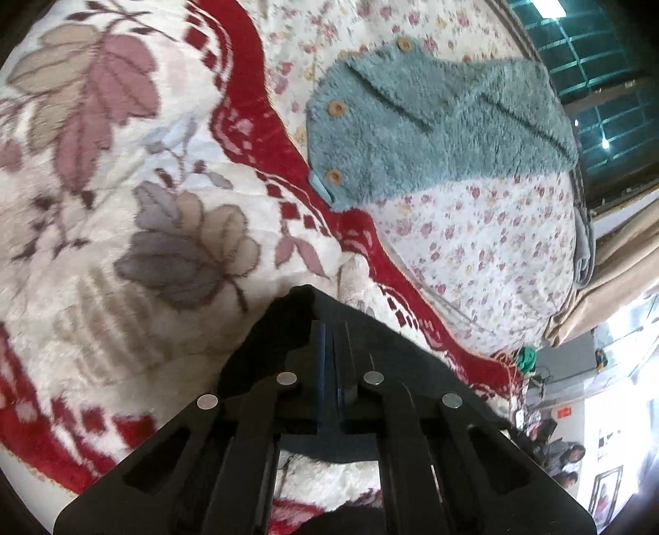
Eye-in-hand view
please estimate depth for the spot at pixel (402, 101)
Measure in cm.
Roughly 32.6 cm from the viewpoint.

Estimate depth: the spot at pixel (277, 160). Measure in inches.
It's 13.1 in away.

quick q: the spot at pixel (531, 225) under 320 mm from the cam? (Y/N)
N.

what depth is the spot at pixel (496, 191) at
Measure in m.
Looks like 0.448 m.

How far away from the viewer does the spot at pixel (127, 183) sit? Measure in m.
Close to 0.158 m.

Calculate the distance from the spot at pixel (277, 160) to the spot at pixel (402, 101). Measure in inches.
They're about 8.7 in apart.

